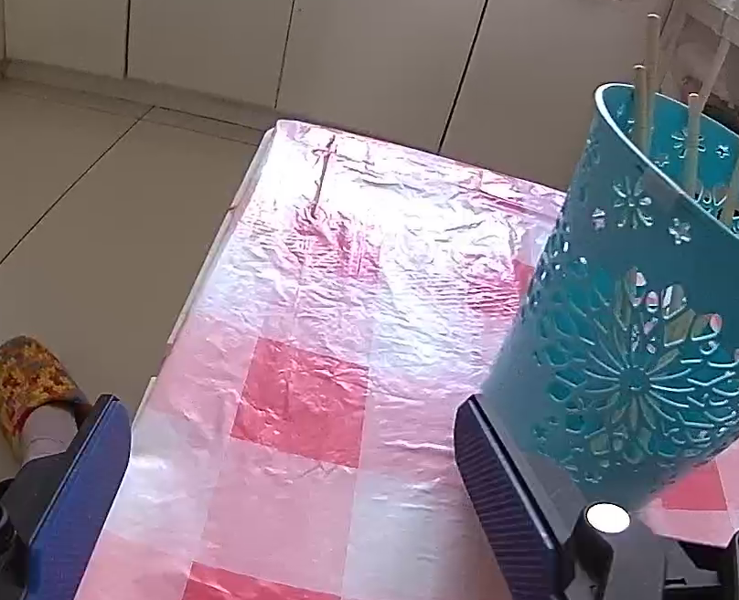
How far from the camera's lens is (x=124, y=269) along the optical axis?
866mm

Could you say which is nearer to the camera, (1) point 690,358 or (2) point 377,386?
(1) point 690,358

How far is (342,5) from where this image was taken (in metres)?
1.014

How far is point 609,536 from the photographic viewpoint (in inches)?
2.93

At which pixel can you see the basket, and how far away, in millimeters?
(678, 342), 147 millimeters

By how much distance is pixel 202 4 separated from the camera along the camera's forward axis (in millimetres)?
1028

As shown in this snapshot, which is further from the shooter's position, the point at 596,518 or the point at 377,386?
the point at 377,386

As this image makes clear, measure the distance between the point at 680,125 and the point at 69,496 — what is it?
0.844ft

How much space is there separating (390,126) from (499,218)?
2.810 feet

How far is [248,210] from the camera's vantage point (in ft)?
1.061

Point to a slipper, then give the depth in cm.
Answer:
(28, 378), 58.0 cm

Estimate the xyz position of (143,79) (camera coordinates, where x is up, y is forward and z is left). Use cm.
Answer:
(51.4, 116.3, 51.9)

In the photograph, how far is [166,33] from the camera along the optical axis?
1.079 meters

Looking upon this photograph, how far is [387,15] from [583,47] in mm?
405

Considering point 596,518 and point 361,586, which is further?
point 361,586

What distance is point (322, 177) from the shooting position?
0.371 metres

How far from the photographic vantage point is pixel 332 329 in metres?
0.281

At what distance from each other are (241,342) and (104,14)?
1.163 meters

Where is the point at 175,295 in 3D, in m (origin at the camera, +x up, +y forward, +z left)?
(0.005, 0.862, 0.309)
